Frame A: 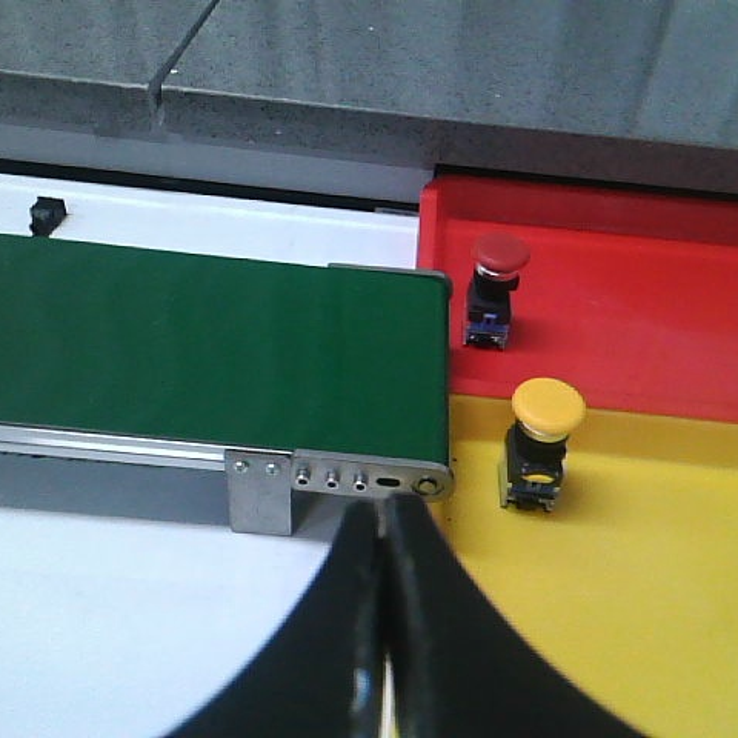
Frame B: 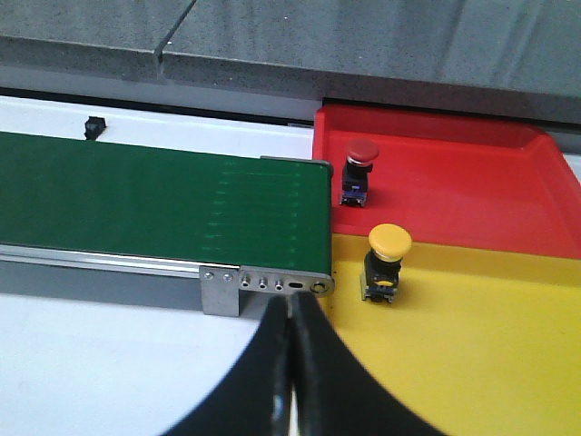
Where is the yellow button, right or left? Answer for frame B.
Right.
